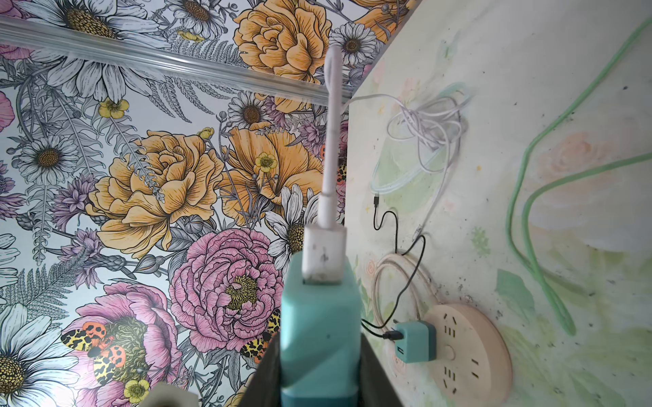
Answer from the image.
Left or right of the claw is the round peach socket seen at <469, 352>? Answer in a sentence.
Relative to the end effector, the round peach socket seen at <469, 352> falls on the right.

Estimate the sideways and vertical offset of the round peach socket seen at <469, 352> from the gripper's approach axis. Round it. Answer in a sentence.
The sideways and vertical offset from the gripper's axis to the round peach socket seen at <469, 352> is 6 in right and 6 in down.

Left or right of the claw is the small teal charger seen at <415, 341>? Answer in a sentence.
Relative to the end effector, the small teal charger seen at <415, 341> falls on the right.

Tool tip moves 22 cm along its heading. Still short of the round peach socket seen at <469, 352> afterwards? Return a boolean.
False

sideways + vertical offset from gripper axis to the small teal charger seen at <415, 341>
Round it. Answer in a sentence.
The alignment correction needed for the small teal charger seen at <415, 341> in the gripper frame is 5 in right and 7 in down.

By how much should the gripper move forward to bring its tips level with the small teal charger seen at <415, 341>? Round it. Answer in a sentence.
The approach depth from the fingertips to the small teal charger seen at <415, 341> is about 5 in.

